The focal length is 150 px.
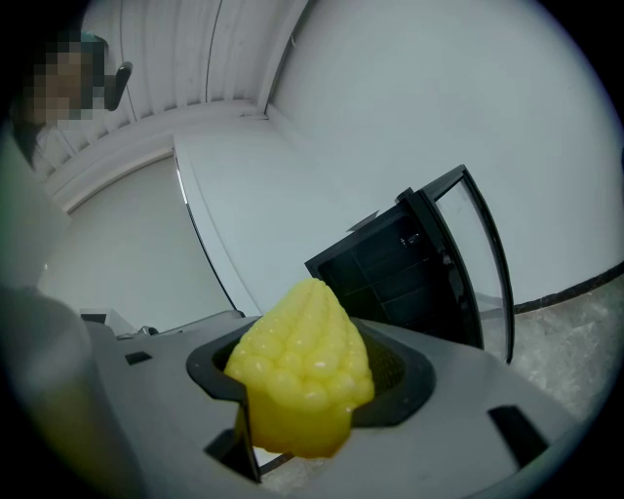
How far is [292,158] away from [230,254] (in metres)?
1.004

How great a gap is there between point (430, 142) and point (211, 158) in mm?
1460

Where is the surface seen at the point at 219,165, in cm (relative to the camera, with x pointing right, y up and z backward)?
(-68.4, 59.7, -90.5)

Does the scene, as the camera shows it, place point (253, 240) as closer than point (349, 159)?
Yes

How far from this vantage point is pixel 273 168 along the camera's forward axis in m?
1.093

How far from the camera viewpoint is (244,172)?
970 mm

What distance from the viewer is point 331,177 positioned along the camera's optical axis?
1137 millimetres

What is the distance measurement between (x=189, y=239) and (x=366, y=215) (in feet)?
4.260

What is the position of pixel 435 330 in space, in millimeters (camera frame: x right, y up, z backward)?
(595, -413, -529)

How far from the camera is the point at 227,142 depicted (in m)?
1.001

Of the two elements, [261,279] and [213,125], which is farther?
[213,125]

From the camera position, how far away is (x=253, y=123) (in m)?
1.215

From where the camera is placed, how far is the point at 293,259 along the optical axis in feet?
2.956

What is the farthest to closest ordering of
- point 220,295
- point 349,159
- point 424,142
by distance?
point 349,159 → point 220,295 → point 424,142

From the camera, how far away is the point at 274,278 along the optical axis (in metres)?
0.814

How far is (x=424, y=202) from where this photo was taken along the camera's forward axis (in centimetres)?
25.0

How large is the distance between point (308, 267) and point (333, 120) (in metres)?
1.120
